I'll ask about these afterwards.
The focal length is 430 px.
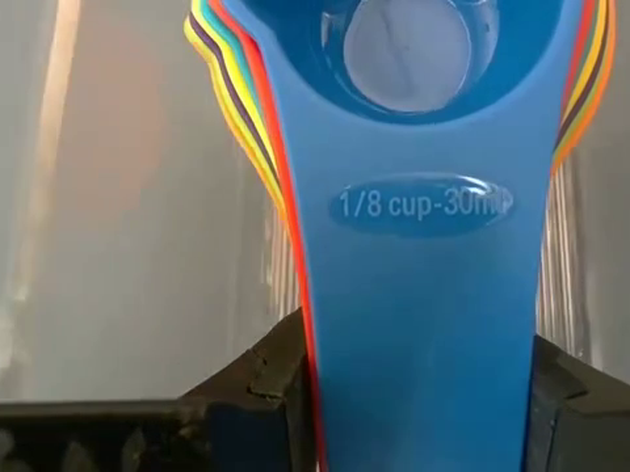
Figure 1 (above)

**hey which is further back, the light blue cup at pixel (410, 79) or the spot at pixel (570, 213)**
The spot at pixel (570, 213) is further away.

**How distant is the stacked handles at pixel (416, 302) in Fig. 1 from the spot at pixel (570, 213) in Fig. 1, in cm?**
~13 centimeters

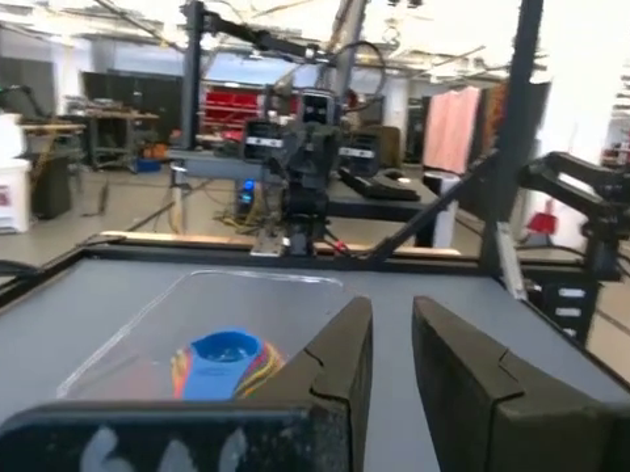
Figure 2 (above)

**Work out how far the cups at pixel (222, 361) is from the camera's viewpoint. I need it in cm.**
Somewhere near 33 centimeters.

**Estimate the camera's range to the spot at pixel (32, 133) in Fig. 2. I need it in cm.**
Its depth is about 474 centimeters.

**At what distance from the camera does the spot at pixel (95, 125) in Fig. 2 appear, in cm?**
It's 534 centimeters away.

